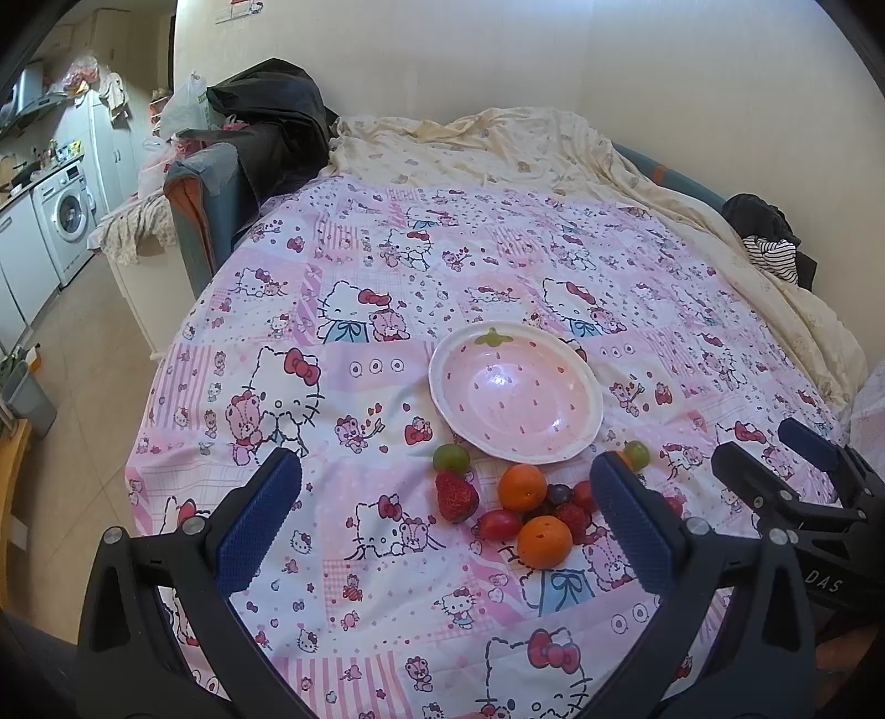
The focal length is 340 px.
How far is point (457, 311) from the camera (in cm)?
44.8
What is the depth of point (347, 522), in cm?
23.6
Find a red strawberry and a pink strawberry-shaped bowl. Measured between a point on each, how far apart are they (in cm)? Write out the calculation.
Red strawberry: at (456, 495), depth ≈ 25.3 cm
Pink strawberry-shaped bowl: at (508, 385), depth ≈ 38.9 cm
Offset across the image ≈ 9.9 cm
Depth offset = 38.9 - 25.3 = 13.6 cm
Straight-line distance = sqrt(offset across the image^2 + depth offset^2) = sqrt(9.9^2 + 13.6^2) = 16.8 cm
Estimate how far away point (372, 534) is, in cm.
23.3
